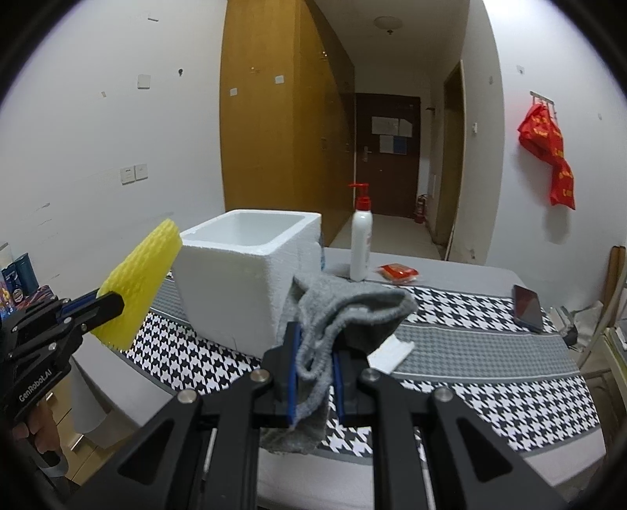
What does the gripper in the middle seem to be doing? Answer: Holding up a grey cloth
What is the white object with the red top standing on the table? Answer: A pump bottle
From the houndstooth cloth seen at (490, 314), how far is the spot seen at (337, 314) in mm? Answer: about 439 millimeters
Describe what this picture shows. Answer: Robot grippers hold a grey cloth and a yellow sponge-like item at a table with a black and white patterned covering, a white foam box and a pump bottle, with a hallway and a dark door behind.
